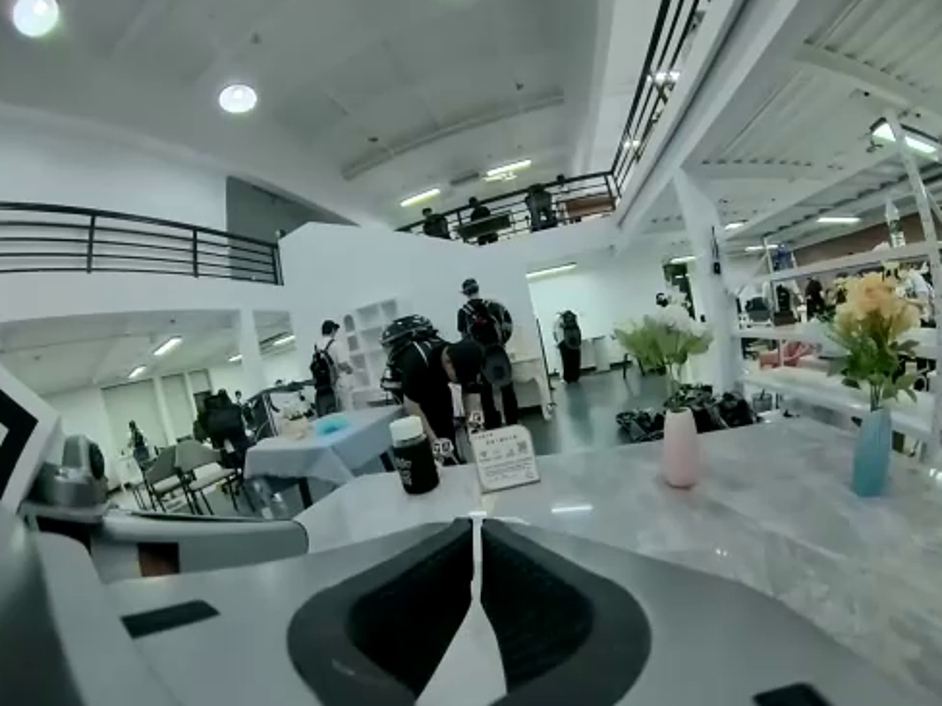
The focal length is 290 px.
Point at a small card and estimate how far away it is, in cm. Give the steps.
Pixel: (504, 458)
Opposite edges: (475, 463), (533, 452)
Span in the image = √((533 - 475)² + (463 - 452)²) = 59 px
True span ≈ 11.7 cm
Distance from the camera = focal length · true span / span in the image = 290 · 11.7 / 59 = 57.5 cm
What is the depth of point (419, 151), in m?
5.113
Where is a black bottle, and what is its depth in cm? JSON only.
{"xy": [415, 458], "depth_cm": 58.5}
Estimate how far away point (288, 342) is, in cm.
429.1
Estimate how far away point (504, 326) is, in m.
3.321
